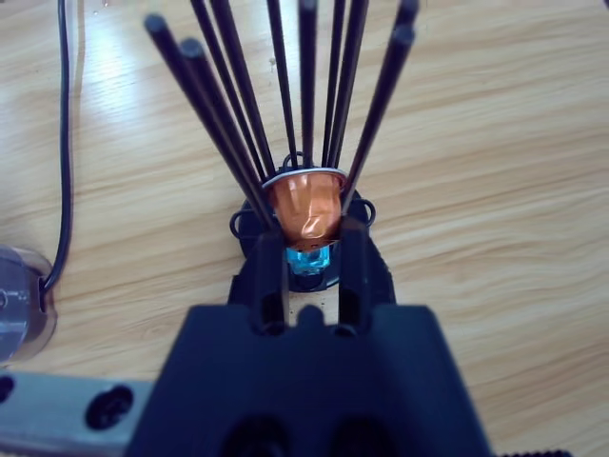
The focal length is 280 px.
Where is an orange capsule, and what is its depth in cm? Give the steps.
Location: (306, 205)
Opposite edges: (298, 171), (330, 238)
Size in pixels = sqrt((330 - 298)^2 + (238 - 171)^2) = 74 px
True size ≈ 2.7 cm
Distance = focal length * true size / size in pixels = 280 * 2.7 / 74 = 10.2 cm
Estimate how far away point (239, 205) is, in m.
0.249
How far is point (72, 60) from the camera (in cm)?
28.1
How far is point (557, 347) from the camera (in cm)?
22.4
